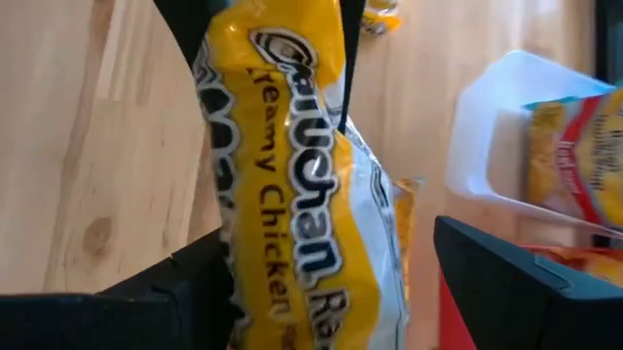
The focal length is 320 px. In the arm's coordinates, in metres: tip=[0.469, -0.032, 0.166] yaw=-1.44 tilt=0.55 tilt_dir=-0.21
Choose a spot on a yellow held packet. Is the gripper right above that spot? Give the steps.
Yellow held packet: at (291, 185)
Spot straight below the gripper: (348, 228)
Offset right in the image ≈ -0.025 m
Offset up in the image ≈ 0.009 m
Image right, in the arm's axes = (cos(yaw), sin(yaw)) = (cos(-1.44), sin(-1.44)) = (0.130, -0.991)
Image up, in the arm's axes = (-sin(yaw), cos(yaw)) = (0.991, 0.130)
Move = offset right × image right + offset up × image up = -0.025 × (0.130, -0.991) + 0.009 × (0.991, 0.130) = (0.006, 0.026) m
Target = tip + move = (0.469, -0.032) + (0.006, 0.026) = (0.475, -0.006) m
Distance to move = √(0.006² + 0.026²) = 0.027 m
Lined up (within 0.02 m)? 0.027 ≥ 0.02, so no
